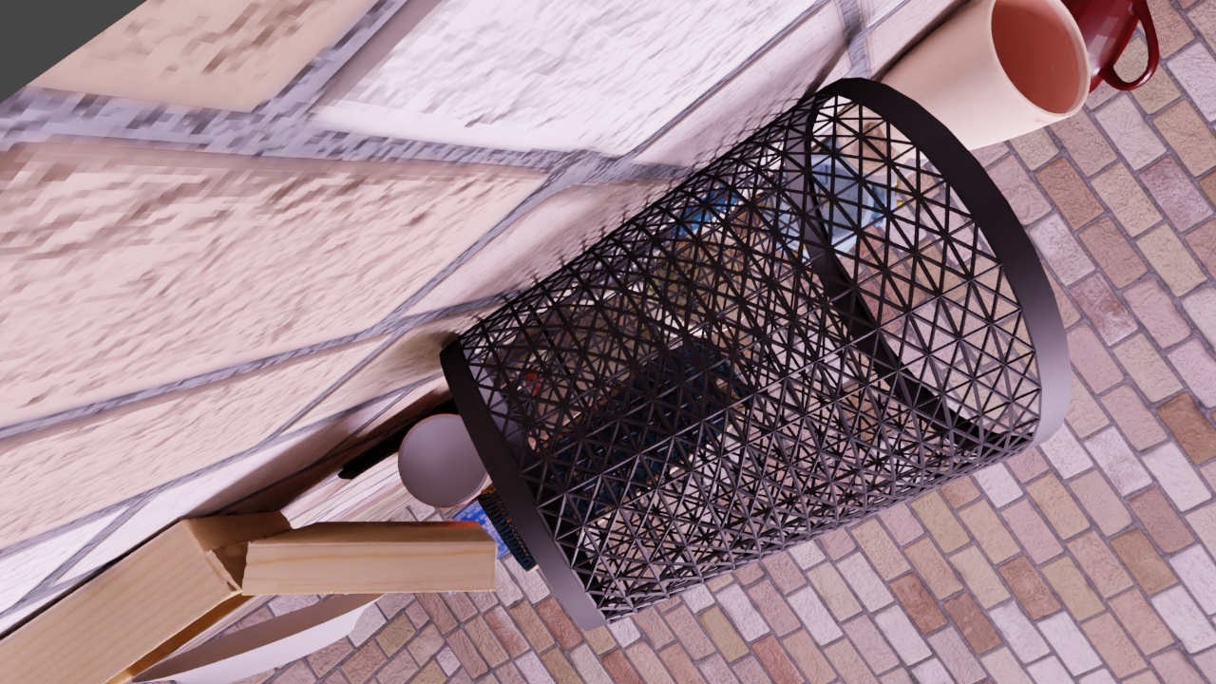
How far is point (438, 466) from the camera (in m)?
0.649
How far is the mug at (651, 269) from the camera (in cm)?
62.7
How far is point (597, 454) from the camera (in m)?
0.634
